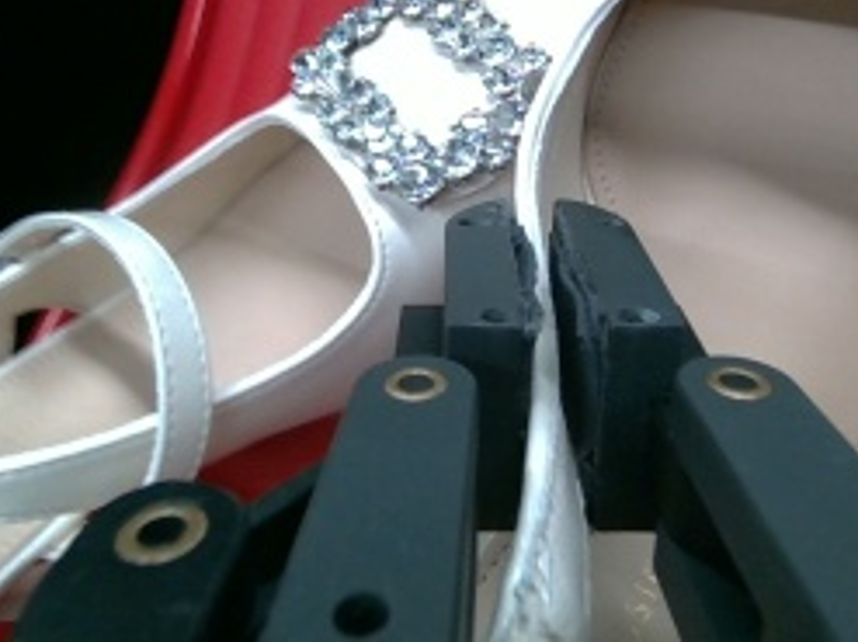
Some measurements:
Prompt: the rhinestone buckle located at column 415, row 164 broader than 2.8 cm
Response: yes

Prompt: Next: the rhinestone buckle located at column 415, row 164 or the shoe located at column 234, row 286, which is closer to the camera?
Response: the rhinestone buckle

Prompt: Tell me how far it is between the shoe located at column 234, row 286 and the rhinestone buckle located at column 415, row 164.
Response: 0.073 m

